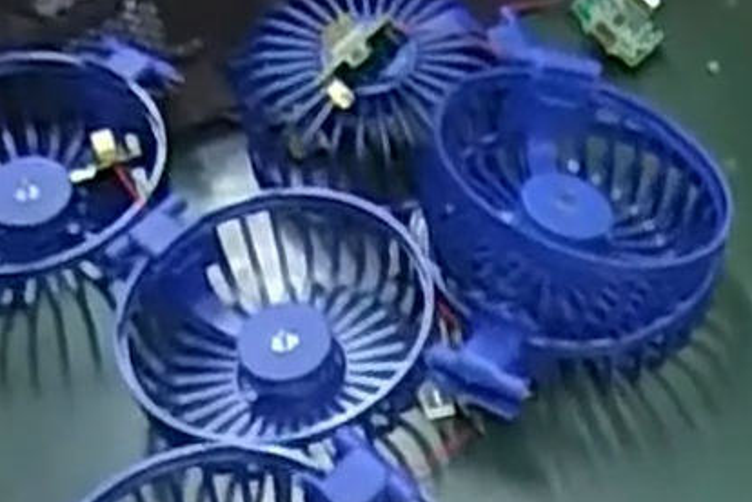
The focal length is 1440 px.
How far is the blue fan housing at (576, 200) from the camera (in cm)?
43.1
